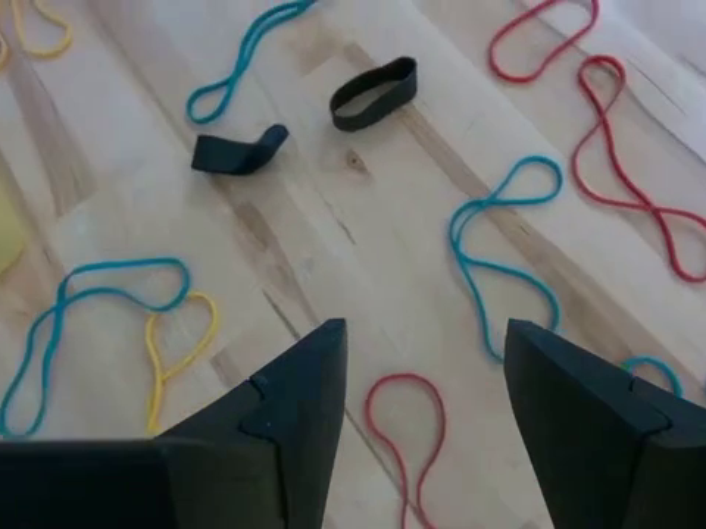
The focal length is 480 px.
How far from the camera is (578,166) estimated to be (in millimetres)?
253

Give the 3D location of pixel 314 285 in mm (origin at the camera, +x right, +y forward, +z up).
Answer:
(-20, 261, -11)

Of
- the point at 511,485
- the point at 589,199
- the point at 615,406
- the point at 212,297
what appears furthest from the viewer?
the point at 212,297

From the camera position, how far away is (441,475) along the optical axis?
0.741 feet

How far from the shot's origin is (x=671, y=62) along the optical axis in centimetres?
25.9

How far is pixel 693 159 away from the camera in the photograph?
0.798 ft

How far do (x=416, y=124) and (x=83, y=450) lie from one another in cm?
26.4

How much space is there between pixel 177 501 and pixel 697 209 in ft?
0.92

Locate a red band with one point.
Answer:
(414, 426)

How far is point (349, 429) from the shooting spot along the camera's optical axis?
0.24 metres

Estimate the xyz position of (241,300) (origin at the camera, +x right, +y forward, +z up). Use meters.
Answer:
(-0.060, 0.266, -0.020)

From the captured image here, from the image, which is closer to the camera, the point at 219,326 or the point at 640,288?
the point at 640,288

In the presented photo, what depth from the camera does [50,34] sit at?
34.1 cm

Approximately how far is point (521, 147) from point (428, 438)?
0.16 m

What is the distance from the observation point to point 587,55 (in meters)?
0.27

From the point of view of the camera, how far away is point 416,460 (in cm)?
22.9

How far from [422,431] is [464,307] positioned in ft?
0.21

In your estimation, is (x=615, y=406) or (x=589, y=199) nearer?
(x=615, y=406)
